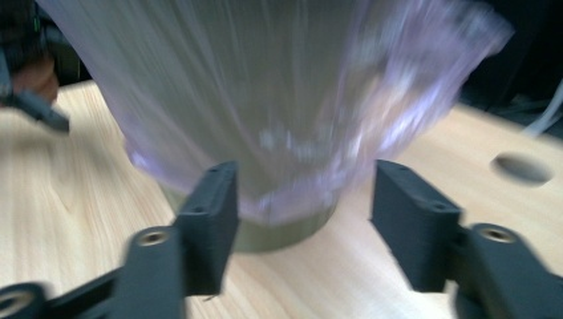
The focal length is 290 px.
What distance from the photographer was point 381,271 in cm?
21.4

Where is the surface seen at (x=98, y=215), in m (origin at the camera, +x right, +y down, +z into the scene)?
(-0.163, 0.050, 0.256)

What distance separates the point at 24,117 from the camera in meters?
0.407

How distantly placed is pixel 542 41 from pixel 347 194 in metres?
1.625

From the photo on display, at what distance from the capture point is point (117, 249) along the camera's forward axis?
229 mm

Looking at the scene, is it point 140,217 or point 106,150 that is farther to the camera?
point 106,150

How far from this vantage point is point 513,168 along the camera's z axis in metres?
0.305

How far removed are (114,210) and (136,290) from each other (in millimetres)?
248

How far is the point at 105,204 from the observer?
268 mm

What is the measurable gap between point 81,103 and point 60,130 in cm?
24.5

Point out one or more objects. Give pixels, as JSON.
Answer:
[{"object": "plastic liner", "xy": [279, 100]}]

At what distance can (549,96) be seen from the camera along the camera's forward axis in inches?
59.89

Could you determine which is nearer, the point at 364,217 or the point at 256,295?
the point at 256,295

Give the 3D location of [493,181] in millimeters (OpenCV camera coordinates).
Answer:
(214, 22, 289)

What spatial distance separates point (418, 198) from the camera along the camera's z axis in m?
0.074

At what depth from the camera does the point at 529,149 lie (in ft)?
1.080

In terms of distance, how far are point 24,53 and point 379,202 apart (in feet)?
1.073

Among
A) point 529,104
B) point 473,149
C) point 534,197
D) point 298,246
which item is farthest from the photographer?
point 529,104
